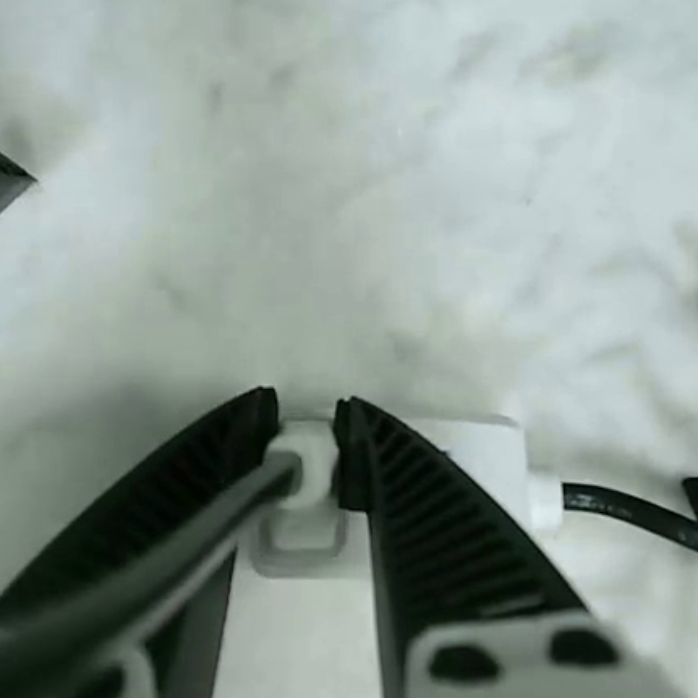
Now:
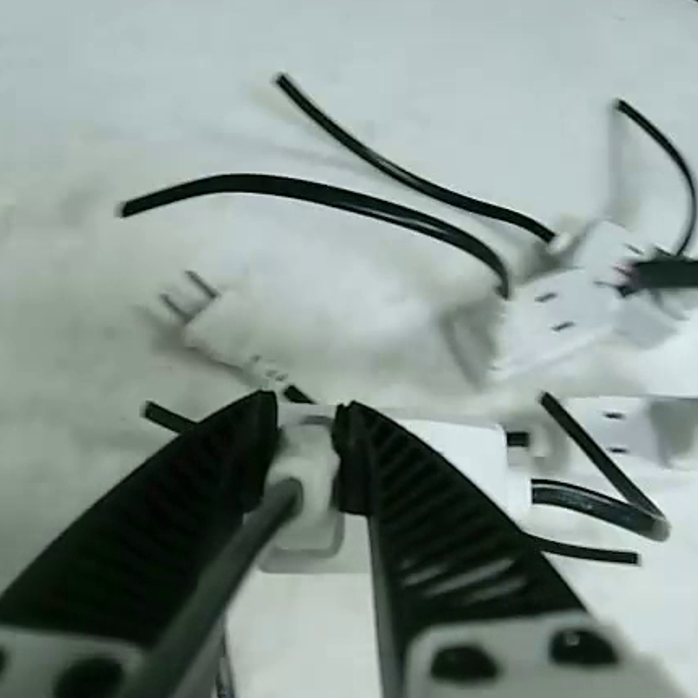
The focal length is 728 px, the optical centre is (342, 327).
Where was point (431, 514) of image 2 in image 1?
on the gripper
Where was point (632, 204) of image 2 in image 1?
out of view
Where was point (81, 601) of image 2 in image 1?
on the gripper
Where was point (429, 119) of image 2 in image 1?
out of view
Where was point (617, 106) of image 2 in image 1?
out of view
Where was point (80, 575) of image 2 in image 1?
on the gripper
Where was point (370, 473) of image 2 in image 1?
on the gripper
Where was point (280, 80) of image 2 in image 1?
out of view
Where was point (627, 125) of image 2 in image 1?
out of view
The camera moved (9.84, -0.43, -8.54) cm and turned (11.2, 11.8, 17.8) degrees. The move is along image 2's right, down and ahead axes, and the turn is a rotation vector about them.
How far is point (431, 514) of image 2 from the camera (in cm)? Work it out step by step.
Same point in image 1: it moves with the camera, so can't triangulate
Depth by eye ≈ 10.6 cm
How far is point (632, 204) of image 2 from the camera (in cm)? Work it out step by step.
Same point in image 1: out of view, so can't triangulate
Depth by eye ≈ 30.9 cm
